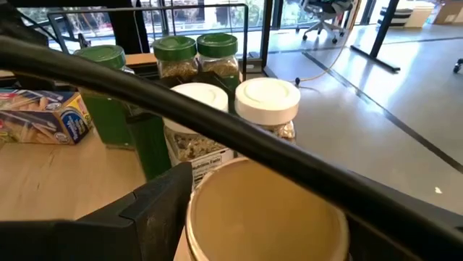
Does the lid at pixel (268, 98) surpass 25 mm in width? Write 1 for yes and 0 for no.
1
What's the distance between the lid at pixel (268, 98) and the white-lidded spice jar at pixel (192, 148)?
60 mm
